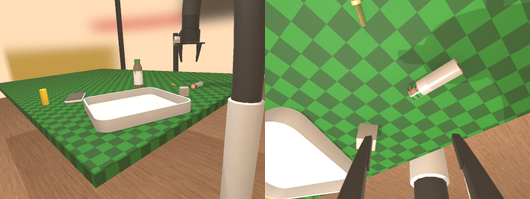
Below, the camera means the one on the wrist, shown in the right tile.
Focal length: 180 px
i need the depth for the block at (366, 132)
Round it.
12 inches.
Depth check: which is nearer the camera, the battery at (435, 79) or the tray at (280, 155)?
The battery.
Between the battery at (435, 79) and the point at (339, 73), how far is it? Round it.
5 inches.
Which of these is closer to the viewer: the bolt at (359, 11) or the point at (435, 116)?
The bolt at (359, 11).
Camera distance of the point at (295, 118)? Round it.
11 inches.
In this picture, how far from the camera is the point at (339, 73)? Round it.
10 inches.
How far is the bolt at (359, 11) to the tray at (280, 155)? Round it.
14 inches.
